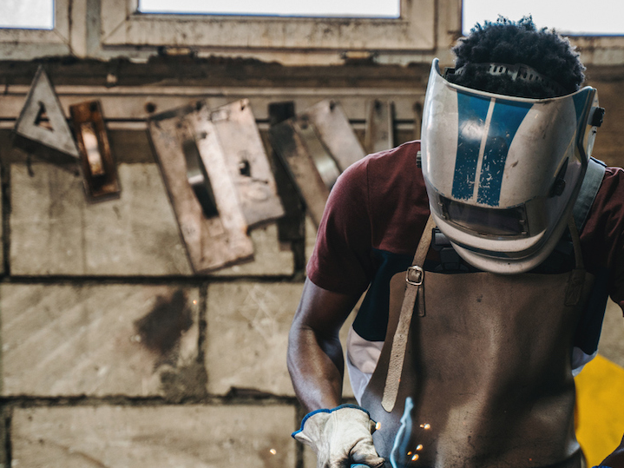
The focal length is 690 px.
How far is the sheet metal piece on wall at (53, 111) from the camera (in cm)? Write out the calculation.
Edges: (43, 68), (16, 133)
Real size ~ 25.6 cm
Size in pixels = sqrt((43 - 16)**2 + (133 - 68)**2) = 70 px
Distance from the camera = focal length * real size / size in pixels = 690 * 25.6 / 70 = 252.3 cm
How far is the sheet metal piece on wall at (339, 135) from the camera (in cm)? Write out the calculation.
Edges: (318, 102), (353, 163)
Real size ~ 26.0 cm
Size in pixels = sqrt((353 - 318)**2 + (163 - 102)**2) = 70 px
Distance from the camera = focal length * real size / size in pixels = 690 * 26.0 / 70 = 256.3 cm
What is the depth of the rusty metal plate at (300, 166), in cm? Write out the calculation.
Edges: (277, 123), (318, 225)
Real size ~ 40.5 cm
Size in pixels = sqrt((318 - 277)**2 + (225 - 123)**2) = 110 px
Distance from the camera = focal length * real size / size in pixels = 690 * 40.5 / 110 = 254.0 cm
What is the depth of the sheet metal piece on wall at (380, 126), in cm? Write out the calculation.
Edges: (377, 99), (378, 151)
Real size ~ 19.3 cm
Size in pixels = sqrt((378 - 377)**2 + (151 - 99)**2) = 52 px
Distance from the camera = focal length * real size / size in pixels = 690 * 19.3 / 52 = 256.1 cm
